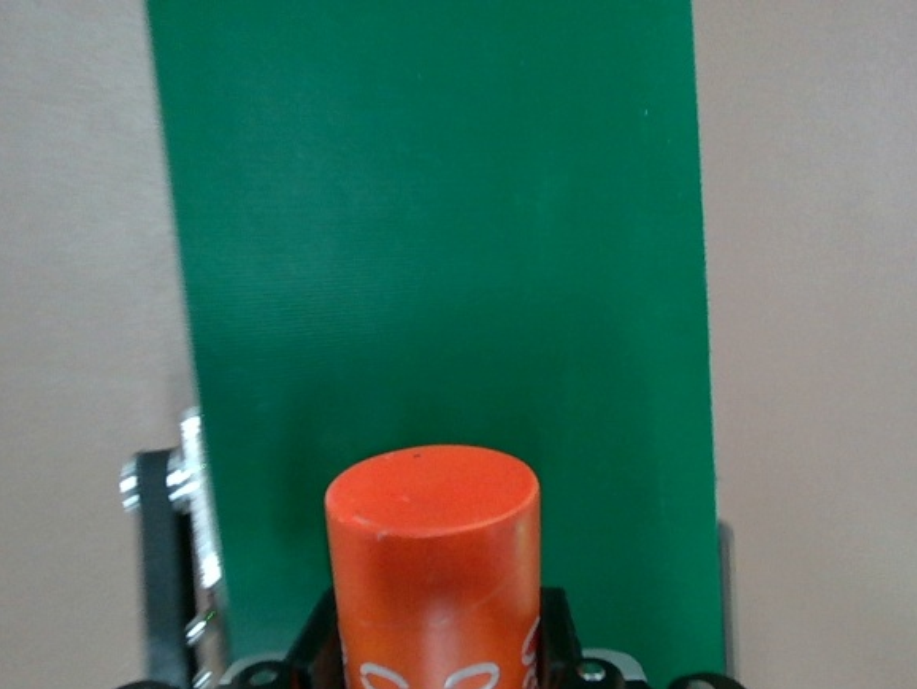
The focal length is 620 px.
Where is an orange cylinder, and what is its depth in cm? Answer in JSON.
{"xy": [432, 524], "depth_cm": 11.3}
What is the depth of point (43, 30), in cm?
20.4
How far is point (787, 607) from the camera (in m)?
0.289
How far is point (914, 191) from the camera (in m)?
0.293
